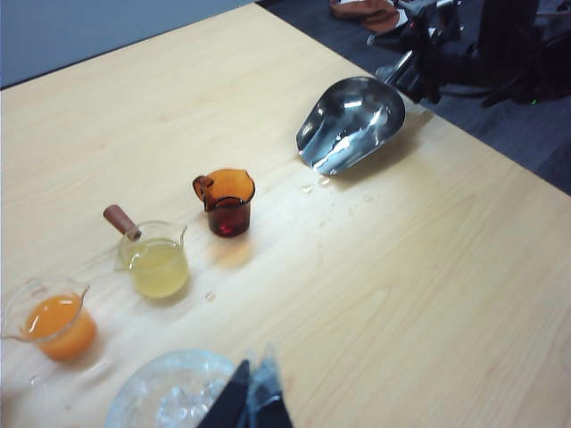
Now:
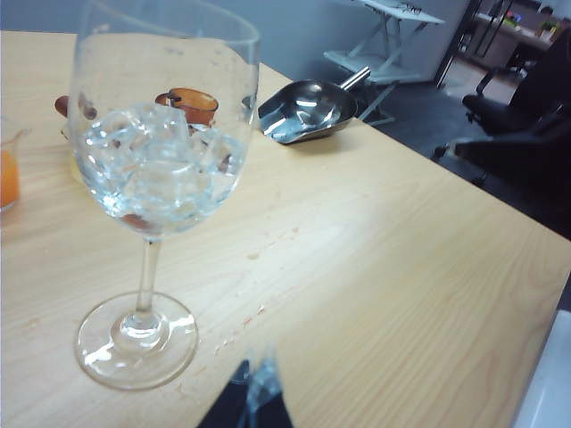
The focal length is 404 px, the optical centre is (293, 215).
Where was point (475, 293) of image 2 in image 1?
[520, 360]
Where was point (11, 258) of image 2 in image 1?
[103, 402]
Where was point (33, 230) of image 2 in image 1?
[114, 364]
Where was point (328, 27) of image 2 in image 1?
out of view
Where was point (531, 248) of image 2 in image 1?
out of view
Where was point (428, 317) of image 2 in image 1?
[466, 404]
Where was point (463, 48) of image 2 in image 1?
out of view
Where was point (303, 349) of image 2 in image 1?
out of view
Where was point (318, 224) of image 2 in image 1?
[360, 293]
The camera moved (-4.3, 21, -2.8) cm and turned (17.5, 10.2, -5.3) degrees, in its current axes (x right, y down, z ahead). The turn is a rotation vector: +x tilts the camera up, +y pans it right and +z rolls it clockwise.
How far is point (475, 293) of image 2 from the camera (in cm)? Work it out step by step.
Same point in image 1: (520, 360)
Lens distortion: small
Corrected for the turn = (520, 360) rotated by (-17.5, -10.2, 5.3) degrees = (443, 522)
Disparity in y = 522 − 293 = 229 px
Pixels from centre = 522 − 215 = 307 px
Depth = (focal length × move down − pixels from centre × move ahead) / disparity = (404 × 21 − 307 × (-2.8)) / 229 = (8484 − (-859.6)) / 229 = 9343.6 / 229 = 40.8 cm
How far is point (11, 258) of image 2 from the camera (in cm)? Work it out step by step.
Same point in image 1: (103, 402)
Lens distortion: small
Corrected for the turn = (103, 402) rotated by (-17.5, -10.2, 5.3) degrees = (-87, 593)
Disparity in y = 593 − 258 = 335 px
Pixels from centre = 593 − 215 = 378 px
Depth = (focal length × move down − pixels from centre × move ahead) / disparity = (404 × 21 − 378 × (-2.8)) / 335 = (8484 − (-1058.4)) / 335 = 9542.4 / 335 = 28.5 cm
